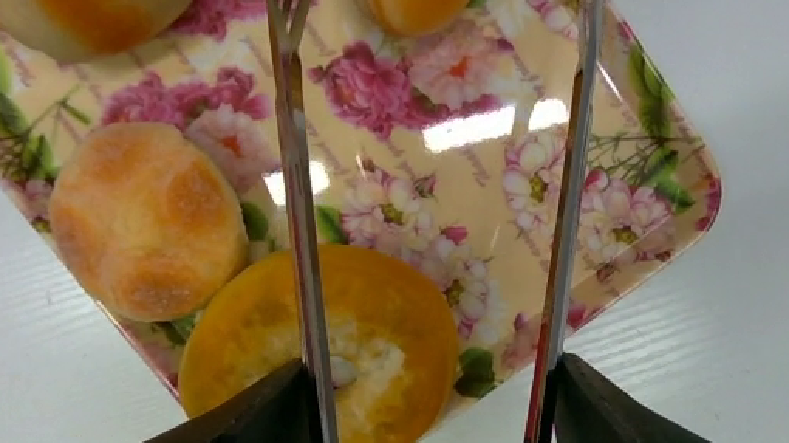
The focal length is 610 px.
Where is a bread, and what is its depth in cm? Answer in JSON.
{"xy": [149, 233], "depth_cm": 19.4}
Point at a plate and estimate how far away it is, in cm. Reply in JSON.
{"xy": [438, 132], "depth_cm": 22.6}
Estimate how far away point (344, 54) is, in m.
0.221
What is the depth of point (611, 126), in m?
0.227
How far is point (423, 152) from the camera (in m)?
0.227
